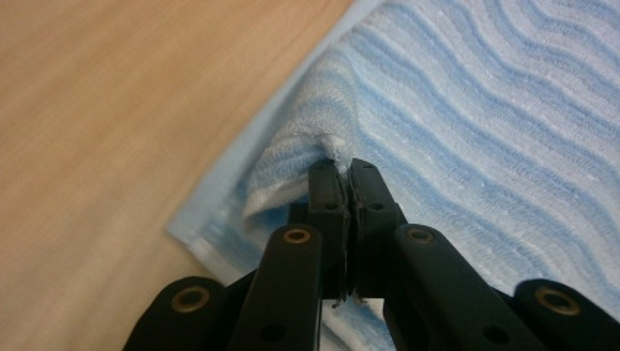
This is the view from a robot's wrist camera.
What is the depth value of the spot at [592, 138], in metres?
0.161
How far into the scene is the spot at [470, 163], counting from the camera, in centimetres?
15.2
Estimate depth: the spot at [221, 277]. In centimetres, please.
12.5
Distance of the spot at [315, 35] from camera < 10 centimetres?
No.
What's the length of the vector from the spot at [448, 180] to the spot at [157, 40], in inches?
6.0
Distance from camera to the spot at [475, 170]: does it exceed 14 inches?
No.
